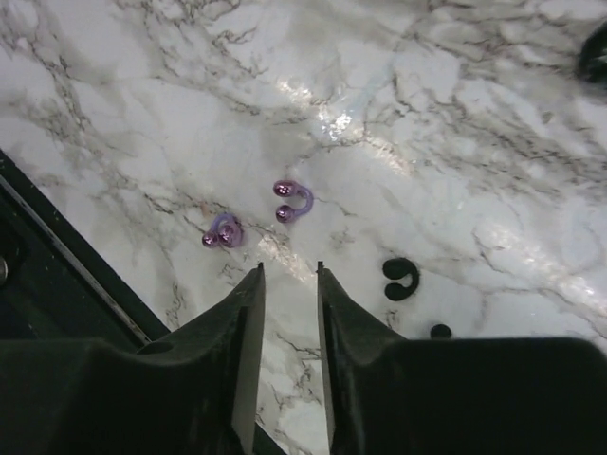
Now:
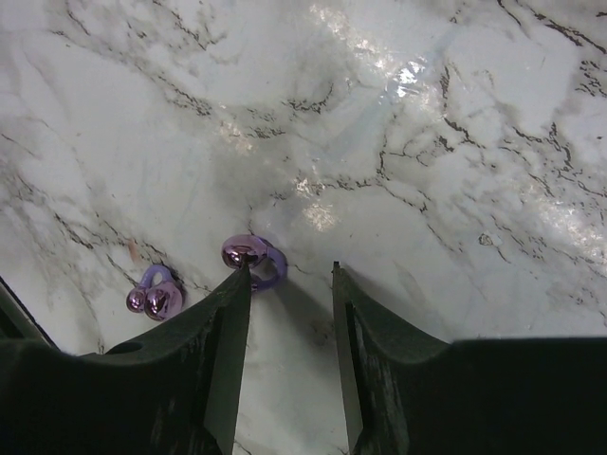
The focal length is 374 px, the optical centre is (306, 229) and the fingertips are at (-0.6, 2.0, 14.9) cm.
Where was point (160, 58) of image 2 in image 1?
[226, 85]
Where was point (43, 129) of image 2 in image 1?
[139, 137]
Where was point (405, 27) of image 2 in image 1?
[370, 56]
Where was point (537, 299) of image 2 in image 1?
[461, 192]
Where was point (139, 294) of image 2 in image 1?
[211, 234]
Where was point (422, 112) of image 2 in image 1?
[385, 98]
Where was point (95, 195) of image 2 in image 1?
[176, 176]
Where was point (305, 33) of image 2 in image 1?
[316, 63]
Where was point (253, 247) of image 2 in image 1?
[291, 186]
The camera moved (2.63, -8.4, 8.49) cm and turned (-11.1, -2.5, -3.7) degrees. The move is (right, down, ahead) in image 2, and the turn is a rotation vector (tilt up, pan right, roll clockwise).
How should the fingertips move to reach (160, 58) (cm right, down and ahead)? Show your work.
In image 1: (226, 85)
Lens distortion: small
With the camera's turn undone = (226, 85) rotated by (11.1, 2.5, 3.7) degrees = (248, -9)
Shift in x = 248 - 160 = 88 px
Pixels from centre = 248 - 306 = -58 px
Depth = (focal length * move right - pixels from centre * move ahead) / shift = (374 * 2.63 - (-58) * 8.49) / 88 = (983.62 - (-492.42)) / 88 = 1476.04 / 88 = 16.8 cm
Right of the camera = (x - centre x) * depth / focal length = (160 - 306) * 16.8 / 374 = -6.6 cm
Down from the camera = (y - centre y) * depth / focal length = (58 - 229) * 16.8 / 374 = -7.7 cm
From the fingertips = (right, down, depth) - fingertips = (-6.6, -7.7, 16.8) - (-0.6, 2.0, 14.9) = (-6.0, -9.7, 1.9) cm
Is that point where the fingertips would close? no
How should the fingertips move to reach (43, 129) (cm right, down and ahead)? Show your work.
In image 1: (139, 137)
Lens distortion: small
With the camera's turn undone = (139, 137) rotated by (11.1, 2.5, 3.7) degrees = (156, 47)
Shift in x = 156 - 43 = 113 px
Pixels from centre = 156 - 306 = -150 px
Depth = (focal length * move right - pixels from centre * move ahead) / shift = (374 * 2.63 - (-150) * 8.49) / 113 = (983.62 - (-1273.5)) / 113 = 2257.12 / 113 = 20.0 cm
Right of the camera ~ -14.3 cm
Down from the camera ~ -5.4 cm
From the fingertips = (right, down, depth) - fingertips = (-14.3, -5.4, 20.0) - (-0.6, 2.0, 14.9) = (-13.7, -7.4, 5.1) cm
Is that point where the fingertips would close? no
